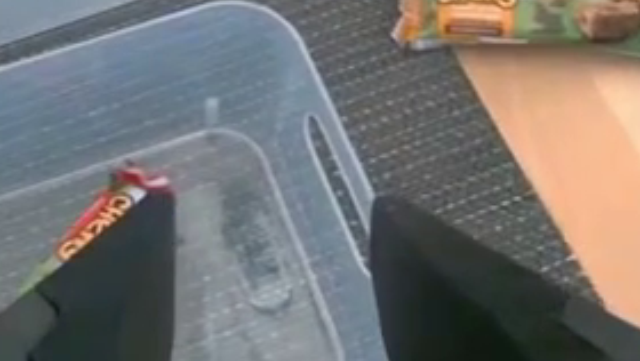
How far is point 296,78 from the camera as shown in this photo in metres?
0.253

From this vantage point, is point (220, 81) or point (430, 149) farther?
point (430, 149)

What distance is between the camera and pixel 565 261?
314 millimetres

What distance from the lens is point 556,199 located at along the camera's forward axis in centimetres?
32.3

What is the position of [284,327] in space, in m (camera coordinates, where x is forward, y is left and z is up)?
(0.289, 0.015, -0.056)

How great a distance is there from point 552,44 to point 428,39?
0.052 meters

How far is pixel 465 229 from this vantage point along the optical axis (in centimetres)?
31.3

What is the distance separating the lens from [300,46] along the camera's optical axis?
241 millimetres

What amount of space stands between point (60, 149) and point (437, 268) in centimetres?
24.3

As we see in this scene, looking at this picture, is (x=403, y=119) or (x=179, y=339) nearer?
(x=179, y=339)

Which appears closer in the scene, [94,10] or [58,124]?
[58,124]

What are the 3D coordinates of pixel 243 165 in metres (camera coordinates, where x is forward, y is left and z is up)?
(0.310, 0.033, 0.006)

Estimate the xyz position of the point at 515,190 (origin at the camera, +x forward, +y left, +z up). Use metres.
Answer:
(0.322, -0.078, -0.003)

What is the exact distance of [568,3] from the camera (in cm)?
33.0

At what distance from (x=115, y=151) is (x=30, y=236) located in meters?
0.049

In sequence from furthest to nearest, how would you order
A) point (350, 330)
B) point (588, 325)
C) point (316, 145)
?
point (350, 330), point (316, 145), point (588, 325)

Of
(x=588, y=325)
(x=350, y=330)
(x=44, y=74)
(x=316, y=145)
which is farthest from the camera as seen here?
(x=350, y=330)

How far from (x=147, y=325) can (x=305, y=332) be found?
205 millimetres

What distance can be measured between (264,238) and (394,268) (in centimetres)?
20.3

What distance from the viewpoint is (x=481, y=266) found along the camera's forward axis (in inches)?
3.50

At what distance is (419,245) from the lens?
0.310ft

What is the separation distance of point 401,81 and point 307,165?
0.193 feet

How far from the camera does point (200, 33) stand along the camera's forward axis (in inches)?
9.86
